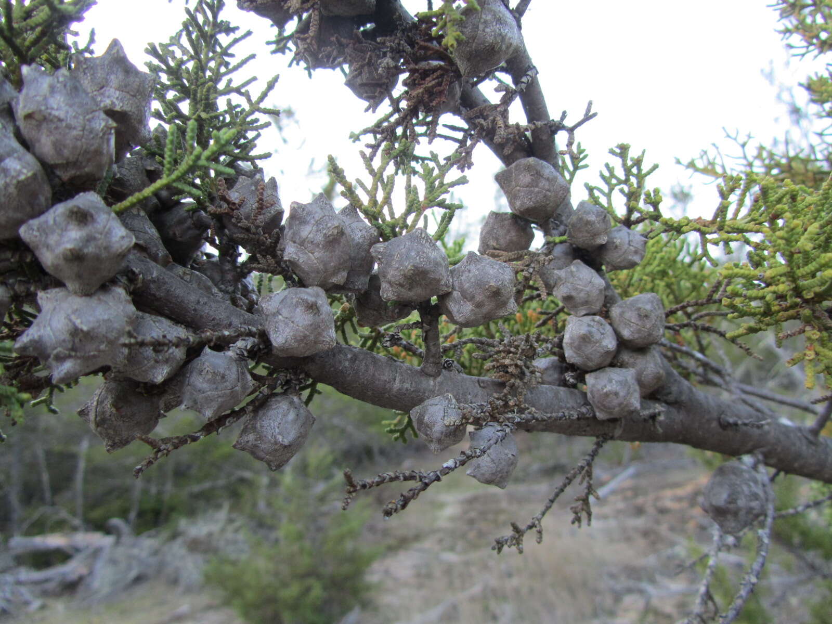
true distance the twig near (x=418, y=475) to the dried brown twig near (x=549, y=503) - 9.5 cm.
